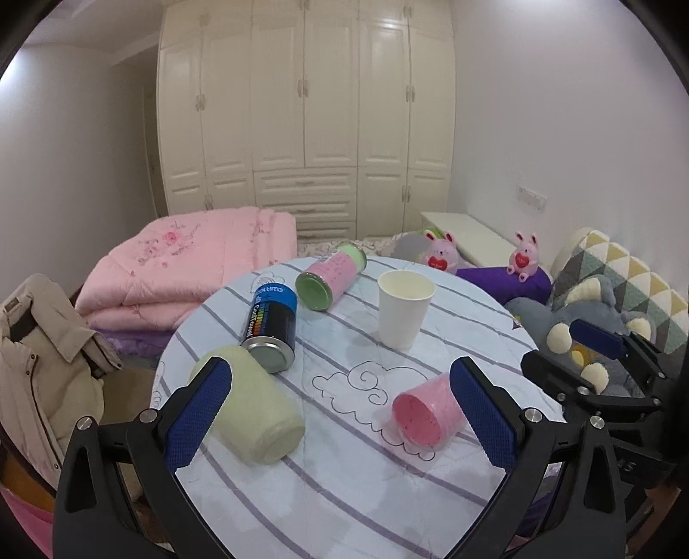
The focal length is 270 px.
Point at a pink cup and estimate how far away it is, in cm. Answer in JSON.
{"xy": [426, 413], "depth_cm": 20.1}
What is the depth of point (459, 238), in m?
1.335
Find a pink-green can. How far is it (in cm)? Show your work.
Position in the image: (334, 274)
Edge pixels: (316, 262), (346, 290)
Size in pixels = √((346 - 316)² + (290 - 262)²) = 41 px
Actual size ≈ 6.4 cm
Distance = focal length · actual size / size in pixels = 270 · 6.4 / 41 = 42.1 cm
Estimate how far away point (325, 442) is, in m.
0.225
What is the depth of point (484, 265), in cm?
106.2
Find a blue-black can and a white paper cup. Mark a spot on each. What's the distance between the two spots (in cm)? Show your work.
Blue-black can: pixel (273, 329), depth ≈ 28.8 cm
White paper cup: pixel (402, 311), depth ≈ 30.1 cm
Offset in the image plane ≈ 14.8 cm
Depth offset = 30.1 - 28.8 = 1.3 cm
Total distance = √(offset in the image plane² + depth offset²) = √(14.8² + 1.3²) = 14.9 cm
